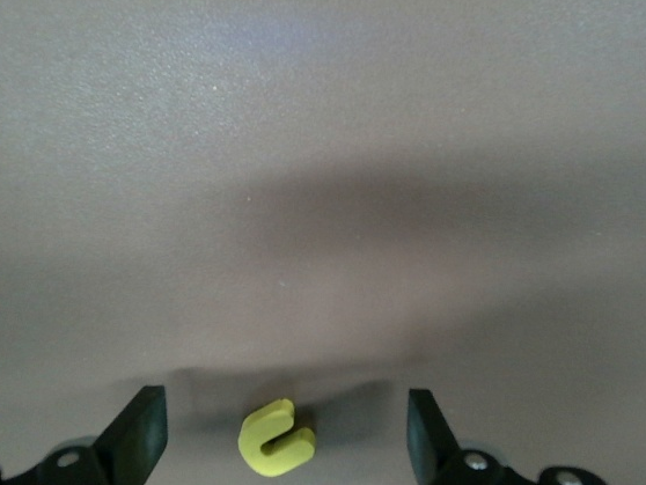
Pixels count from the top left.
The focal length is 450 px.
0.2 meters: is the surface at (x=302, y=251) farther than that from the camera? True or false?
false
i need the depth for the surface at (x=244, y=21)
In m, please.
approximately 0.137 meters
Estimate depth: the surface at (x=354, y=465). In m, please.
approximately 0.169 meters
